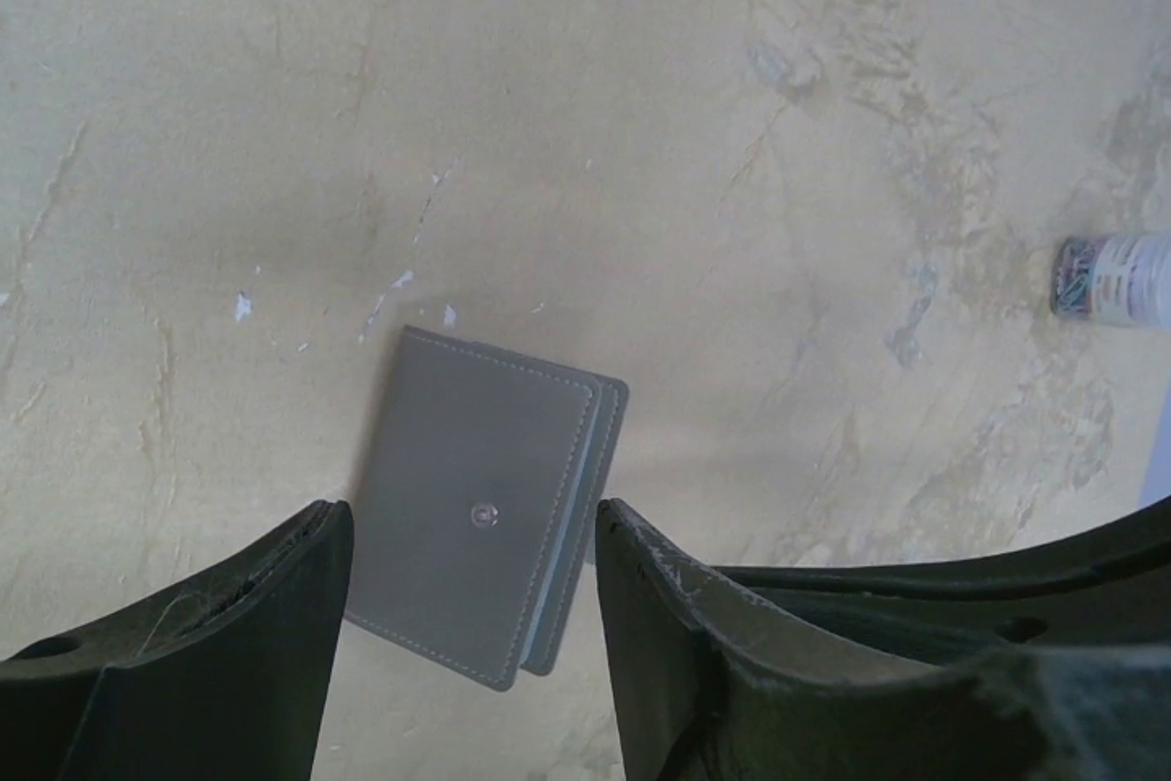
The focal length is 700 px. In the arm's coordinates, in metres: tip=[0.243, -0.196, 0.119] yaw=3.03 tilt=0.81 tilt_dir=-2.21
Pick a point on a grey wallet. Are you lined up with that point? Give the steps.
Grey wallet: pixel (500, 422)
Where the gripper would land if lowered straight down: (339, 427)
Error right in the image: about 0.043 m
Error up in the image: about 0.005 m
Image right, in the arm's axes = (cos(yaw), sin(yaw)) = (cos(3.03), sin(3.03)) = (-0.994, 0.111)
Image up, in the arm's axes = (-sin(yaw), cos(yaw)) = (-0.111, -0.994)
Move = error right * image right + error up * image up = 0.043 * (-0.994, 0.111) + 0.005 * (-0.111, -0.994) = (-0.043, 0.000) m
New position = tip + move = (0.243, -0.196) + (-0.043, 0.000) = (0.200, -0.196) m
Distance to move = sqrt((-0.043)^2 + 0.000^2) = 0.043 m
Lined up (within 0.02 m)? 0.043 >= 0.02, so no
